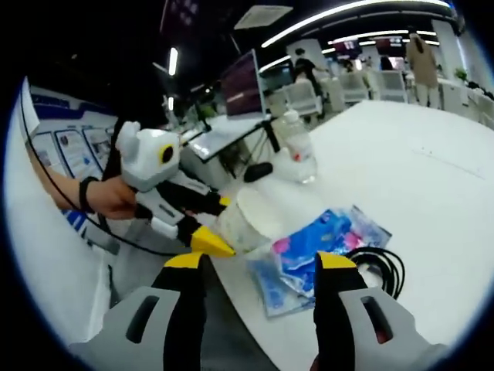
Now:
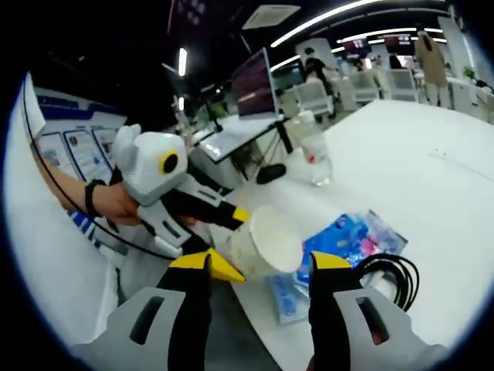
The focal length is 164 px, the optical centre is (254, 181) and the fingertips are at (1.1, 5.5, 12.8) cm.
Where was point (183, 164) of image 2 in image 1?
[177, 157]
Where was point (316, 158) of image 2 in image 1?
[301, 156]
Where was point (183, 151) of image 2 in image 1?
[177, 145]
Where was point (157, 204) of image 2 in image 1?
[154, 191]
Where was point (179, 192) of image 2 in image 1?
[171, 184]
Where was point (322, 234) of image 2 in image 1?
[306, 229]
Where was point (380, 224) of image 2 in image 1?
[363, 219]
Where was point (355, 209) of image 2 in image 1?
[339, 205]
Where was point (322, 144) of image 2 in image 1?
[307, 142]
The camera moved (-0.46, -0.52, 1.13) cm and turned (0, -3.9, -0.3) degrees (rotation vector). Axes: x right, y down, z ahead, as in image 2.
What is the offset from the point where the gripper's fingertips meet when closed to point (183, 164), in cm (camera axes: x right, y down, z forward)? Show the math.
In image 1: (177, 157)
Lens distortion: small
Without the rotation = (177, 157) rotated by (0, 3.9, 0.3) degrees = (190, 157)
Disparity in x = 190 - 183 = 7 px, too small to triangulate
Depth ≈ 17.5 cm
Right of the camera ≈ -8.1 cm
Down from the camera ≈ -1.9 cm
Offset = (right, down, depth) - fingertips = (-8.1, -1.9, 17.5) - (1.1, 5.5, 12.8) = (-9.2, -7.4, 4.7) cm
If I closed now, would that point be between the fingertips? no
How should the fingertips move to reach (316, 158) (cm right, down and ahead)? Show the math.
In image 1: (301, 156)
Lens distortion: small
Without the rotation = (301, 156) rotated by (0, 3.9, 0.3) degrees = (313, 156)
Disparity in x = 313 - 316 = -3 px, too small to triangulate
Depth ≈ 33.2 cm
Right of the camera ≈ 13.4 cm
Down from the camera ≈ -5.0 cm
Offset = (right, down, depth) - fingertips = (13.4, -5.0, 33.2) - (1.1, 5.5, 12.8) = (12.3, -10.5, 20.4) cm
If I closed now, would that point be between the fingertips? no
